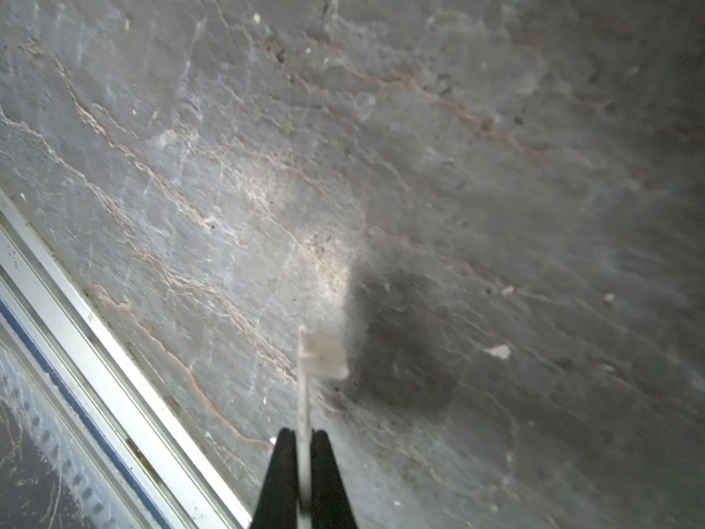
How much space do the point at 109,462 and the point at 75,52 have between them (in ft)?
0.637

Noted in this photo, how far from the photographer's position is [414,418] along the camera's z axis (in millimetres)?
106

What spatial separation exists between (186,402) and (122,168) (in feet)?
0.329

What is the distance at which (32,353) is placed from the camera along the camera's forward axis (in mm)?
156

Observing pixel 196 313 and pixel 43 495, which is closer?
pixel 196 313

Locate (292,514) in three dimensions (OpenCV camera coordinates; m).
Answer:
(-0.012, 0.047, 0.060)

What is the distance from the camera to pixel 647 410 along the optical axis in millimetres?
91

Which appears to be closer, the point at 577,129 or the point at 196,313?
the point at 577,129

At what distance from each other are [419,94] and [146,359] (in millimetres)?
151

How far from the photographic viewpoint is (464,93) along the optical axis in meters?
0.083

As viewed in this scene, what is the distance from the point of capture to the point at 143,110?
0.345 ft

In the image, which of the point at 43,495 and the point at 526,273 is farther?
the point at 43,495

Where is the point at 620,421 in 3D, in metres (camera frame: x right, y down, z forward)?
(0.069, 0.039, 0.093)

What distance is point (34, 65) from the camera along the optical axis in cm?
11.3

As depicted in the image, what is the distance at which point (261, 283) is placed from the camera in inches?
4.30

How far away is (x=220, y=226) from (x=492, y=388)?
0.101 metres

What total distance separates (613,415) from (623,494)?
0.023m

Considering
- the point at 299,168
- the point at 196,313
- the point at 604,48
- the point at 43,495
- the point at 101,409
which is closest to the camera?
the point at 604,48

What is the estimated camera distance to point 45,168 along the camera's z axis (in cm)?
12.4

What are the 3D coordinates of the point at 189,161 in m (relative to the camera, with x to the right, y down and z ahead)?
(-0.059, -0.035, 0.105)

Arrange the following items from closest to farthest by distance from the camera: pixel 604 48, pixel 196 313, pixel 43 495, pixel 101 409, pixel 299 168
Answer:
pixel 604 48, pixel 299 168, pixel 196 313, pixel 101 409, pixel 43 495

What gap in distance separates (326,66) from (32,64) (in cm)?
13.2

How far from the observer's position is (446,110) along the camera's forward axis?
0.278 feet
